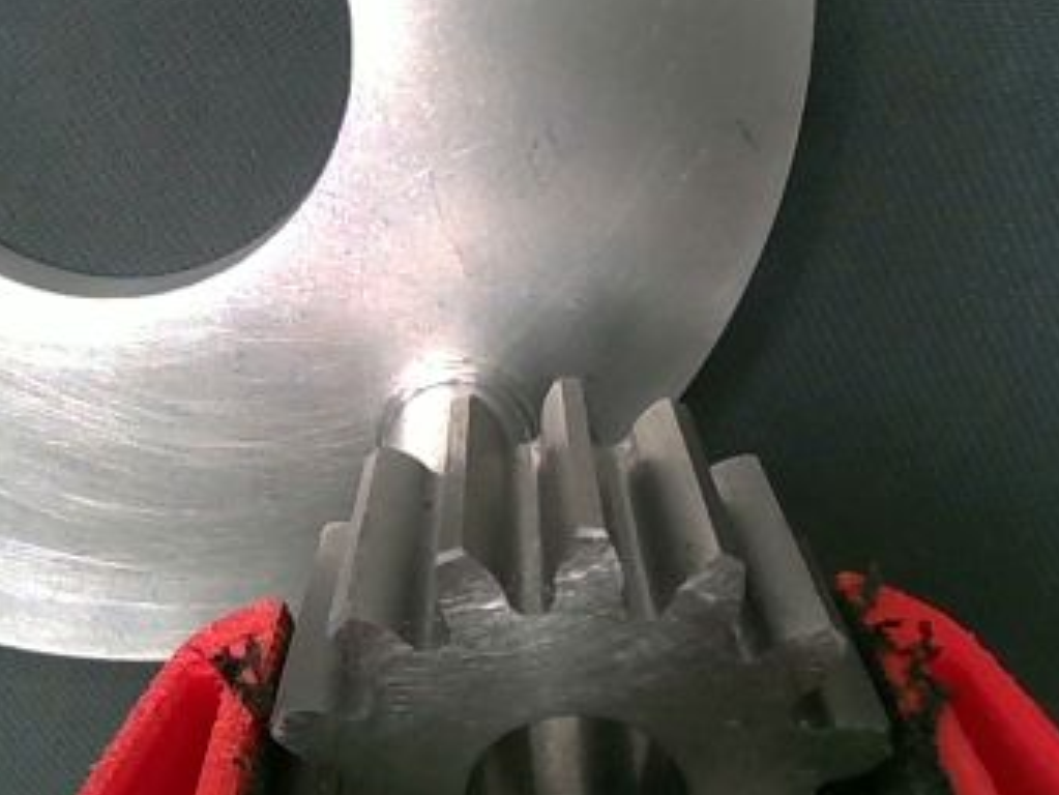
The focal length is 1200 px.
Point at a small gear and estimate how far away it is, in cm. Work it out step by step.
Pixel: (579, 694)
Edge pixels: (278, 731), (865, 676)
Size in pixels = sqrt((865 - 278)^2 + (731 - 676)^2) = 590 px
True size ≈ 3.9 cm
Depth = focal length * true size / size in pixels = 1200 * 3.9 / 590 = 7.9 cm
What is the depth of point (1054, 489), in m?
0.14
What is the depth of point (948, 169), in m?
0.12
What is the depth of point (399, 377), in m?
0.12
